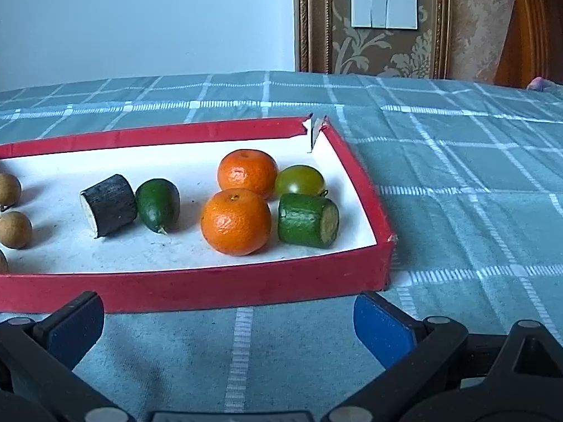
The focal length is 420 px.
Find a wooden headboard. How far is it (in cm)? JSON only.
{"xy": [562, 15], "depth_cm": 80.5}
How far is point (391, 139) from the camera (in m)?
0.397
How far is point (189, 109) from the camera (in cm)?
50.3
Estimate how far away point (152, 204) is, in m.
0.265
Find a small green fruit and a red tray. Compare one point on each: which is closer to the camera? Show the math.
Small green fruit: at (157, 204), depth ≈ 26.5 cm
Red tray: at (151, 288), depth ≈ 20.0 cm
Comparison: 20.0 < 26.5
Closer to the camera: red tray
